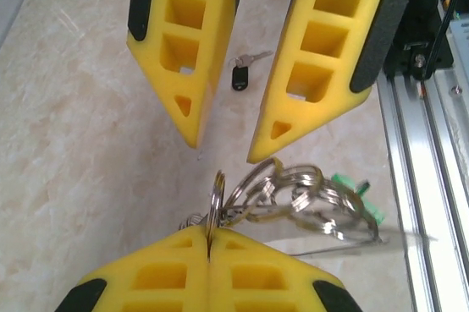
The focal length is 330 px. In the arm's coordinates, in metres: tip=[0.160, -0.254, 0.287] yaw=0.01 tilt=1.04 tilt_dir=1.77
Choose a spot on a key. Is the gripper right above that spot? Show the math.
Key: at (240, 75)
Where the gripper would land: (296, 305)
Error right in the picture: about -0.039 m
Error up in the picture: about 0.278 m
Picture right, in the arm's axes = (cos(yaw), sin(yaw)) = (cos(0.01), sin(0.01)) = (1.000, 0.010)
Picture up, in the arm's axes = (-sin(yaw), cos(yaw)) = (-0.010, 1.000)
Move = error right * picture right + error up * picture up = -0.039 * (1.000, 0.010) + 0.278 * (-0.010, 1.000) = (-0.042, 0.278) m
Target = tip + move = (0.160, -0.254) + (-0.042, 0.278) = (0.118, 0.024) m
Length of the move = sqrt((-0.042)^2 + 0.278^2) = 0.281 m
Lined up (within 0.02 m)? 0.281 >= 0.02, so no
